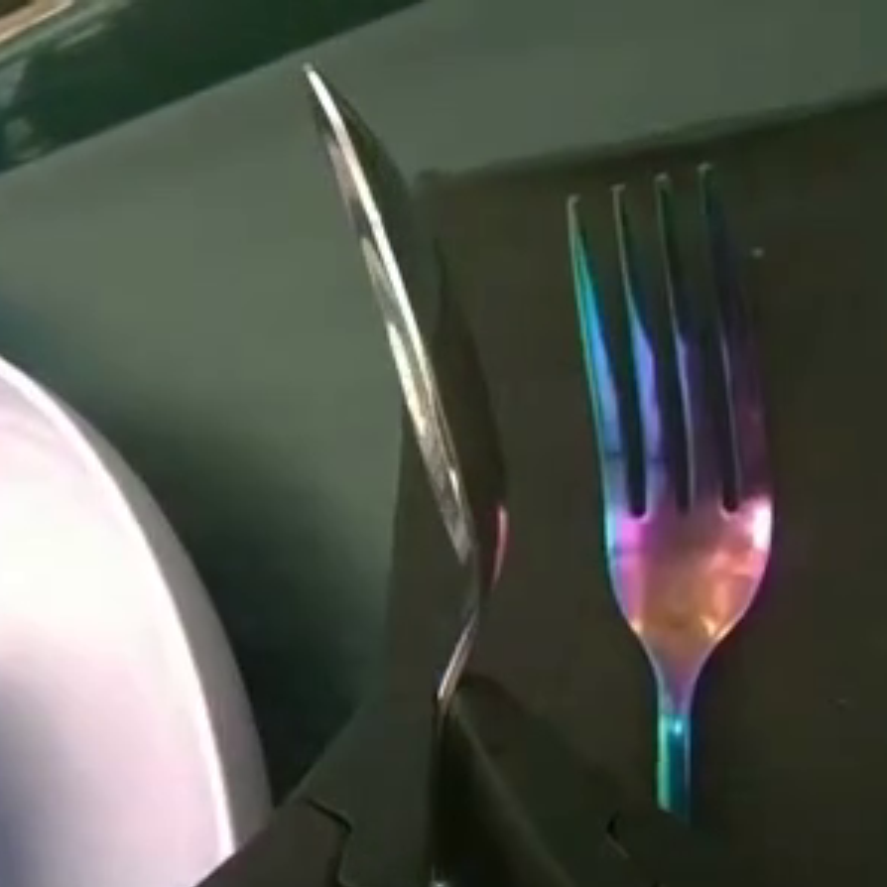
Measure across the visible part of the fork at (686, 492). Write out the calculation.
Physical size ≈ 2.4 cm
Edges: (606, 502), (768, 483)
Size in the image = sqrt((768 - 606)^2 + (502 - 483)^2) = 163 px
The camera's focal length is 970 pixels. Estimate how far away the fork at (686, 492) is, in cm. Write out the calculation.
Depth = focal length * physical size / size in the image = 970 * 2.4 / 163 = 14.3 cm
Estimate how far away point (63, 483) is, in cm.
21.3
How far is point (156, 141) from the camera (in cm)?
23.1
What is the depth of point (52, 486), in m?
0.216
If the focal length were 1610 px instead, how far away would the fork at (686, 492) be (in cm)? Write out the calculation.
Depth = focal length * physical size / size in the image = 1610 * 2.4 / 163 = 23.7 cm
